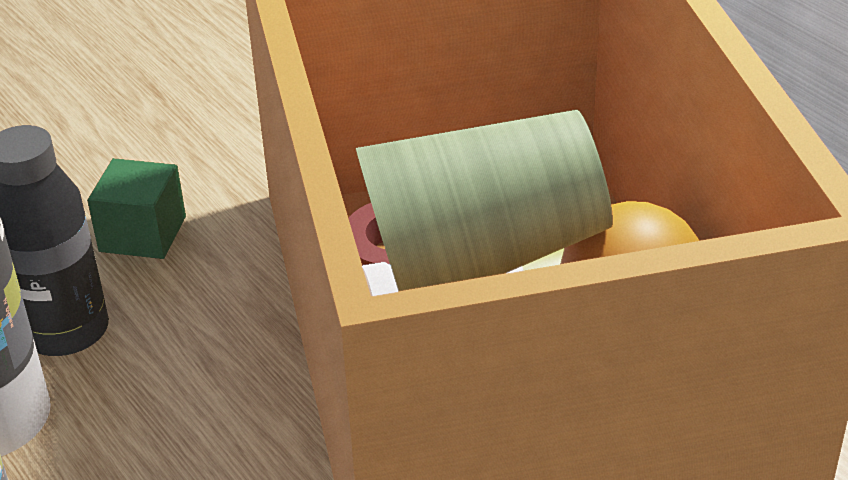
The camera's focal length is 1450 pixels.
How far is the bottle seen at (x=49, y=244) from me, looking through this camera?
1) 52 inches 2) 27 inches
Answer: 2
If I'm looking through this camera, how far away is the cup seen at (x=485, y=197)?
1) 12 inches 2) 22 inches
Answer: 2
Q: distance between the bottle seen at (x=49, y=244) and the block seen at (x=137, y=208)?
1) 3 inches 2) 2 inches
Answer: 1
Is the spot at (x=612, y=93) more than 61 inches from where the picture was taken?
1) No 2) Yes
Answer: 1
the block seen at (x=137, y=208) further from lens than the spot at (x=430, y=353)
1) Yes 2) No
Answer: 1
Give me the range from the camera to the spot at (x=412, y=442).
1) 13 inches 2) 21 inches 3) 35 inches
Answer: 2
